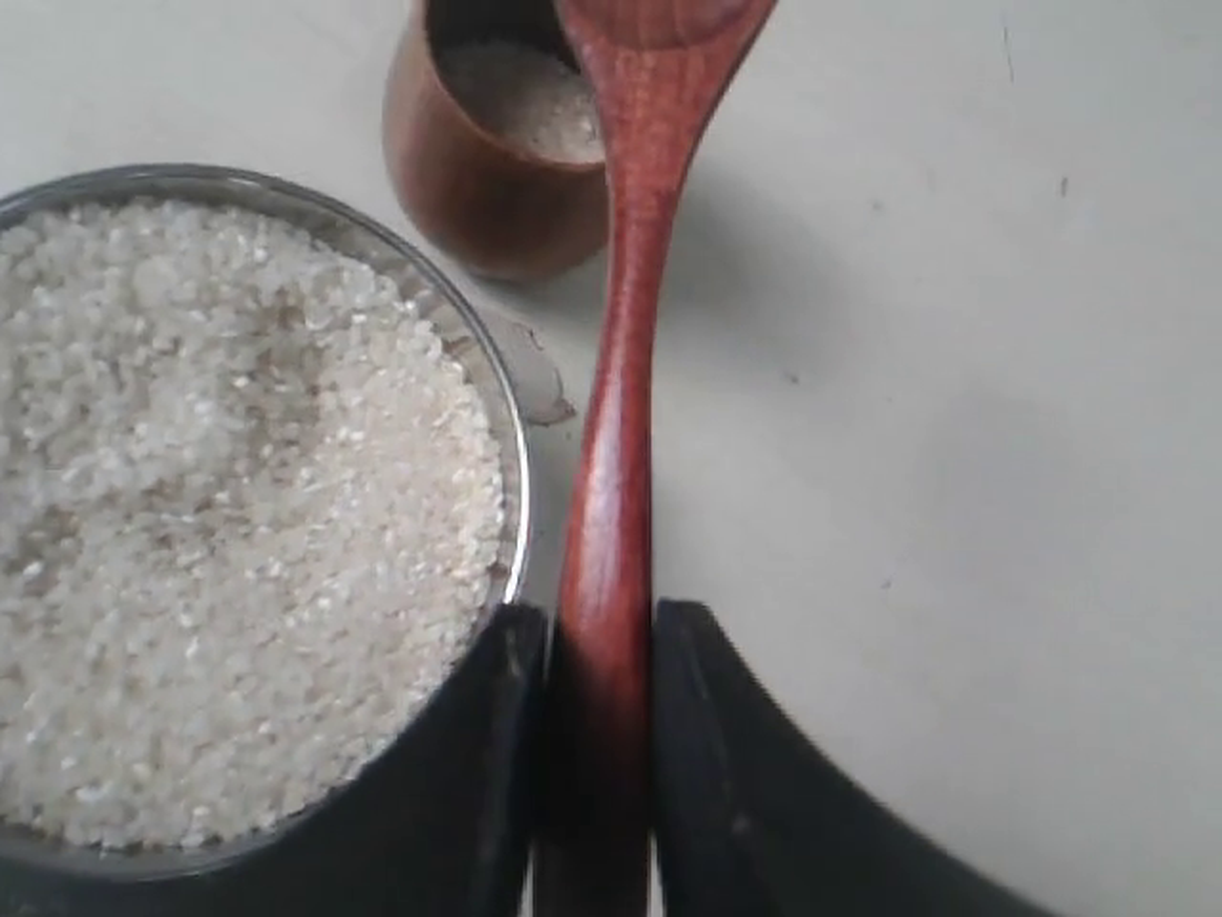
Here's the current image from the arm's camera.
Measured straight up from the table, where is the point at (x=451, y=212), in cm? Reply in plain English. It's 4.4 cm up.
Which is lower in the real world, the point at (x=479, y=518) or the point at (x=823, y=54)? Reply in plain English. It's the point at (x=823, y=54).
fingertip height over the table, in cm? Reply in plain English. The tips are 14.7 cm up.
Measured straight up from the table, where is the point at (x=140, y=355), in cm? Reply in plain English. Its height is 5.5 cm.
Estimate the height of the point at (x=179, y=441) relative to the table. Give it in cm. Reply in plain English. It's 5.2 cm up.
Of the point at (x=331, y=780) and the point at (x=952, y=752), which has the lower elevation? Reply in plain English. It's the point at (x=952, y=752).
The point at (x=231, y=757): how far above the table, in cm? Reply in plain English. Its height is 6.4 cm.
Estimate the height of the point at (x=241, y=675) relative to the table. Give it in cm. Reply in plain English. It's 6.0 cm up.
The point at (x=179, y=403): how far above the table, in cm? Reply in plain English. It's 5.3 cm up.
